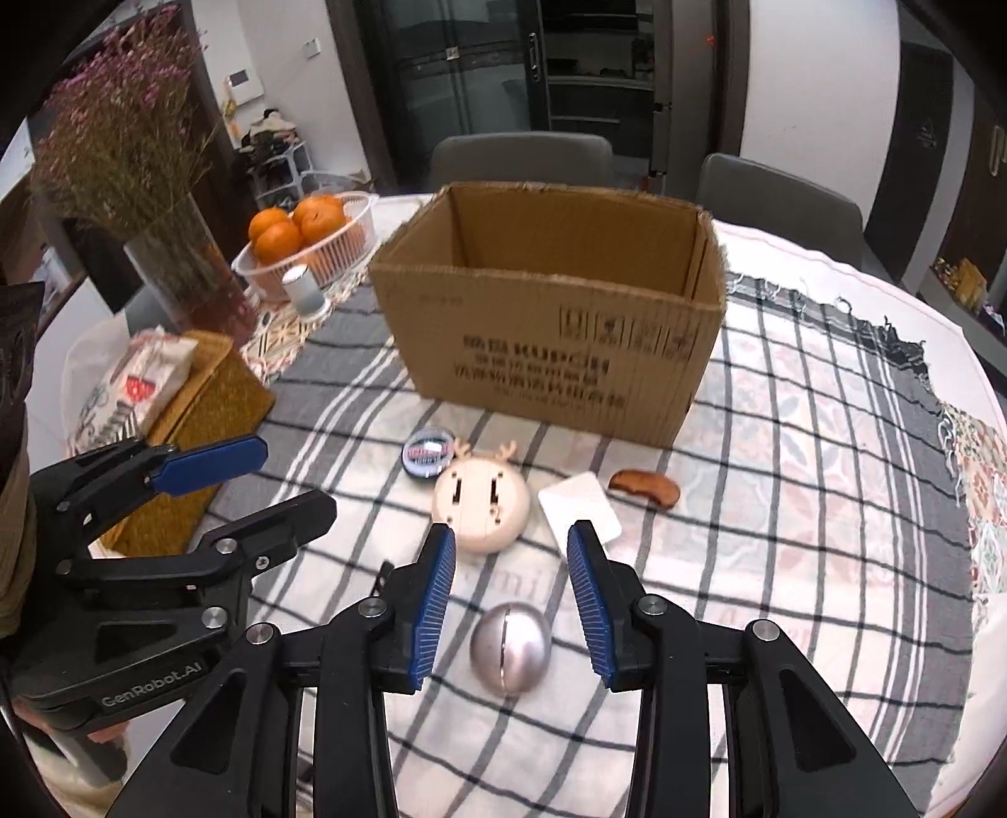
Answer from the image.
Would recording the width of the beige deer-shaped disc at (481, 506) in place of the width of the open cardboard box at (554, 352) overestimate or underestimate the true width of the open cardboard box at (554, 352)?
=> underestimate
To move the view from the brown comb at (644, 487) over to the beige deer-shaped disc at (481, 506), should the frame pan right or left?
=> left
Held up at the same distance, which would hide a smaller area of the wall behind it, the open cardboard box at (554, 352) or the beige deer-shaped disc at (481, 506)?
=> the beige deer-shaped disc
